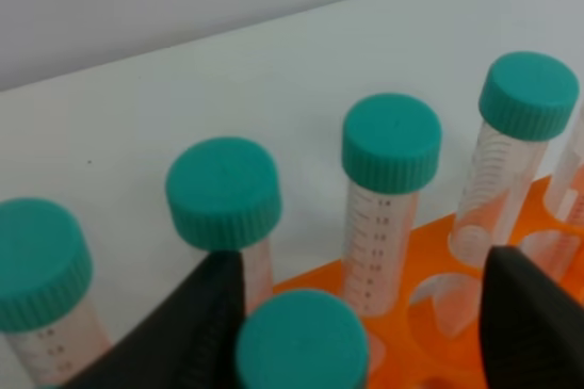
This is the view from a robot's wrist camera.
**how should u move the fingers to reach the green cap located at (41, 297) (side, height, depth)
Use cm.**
Left: 6.2 cm, down: 0.2 cm, forward: 0.2 cm.

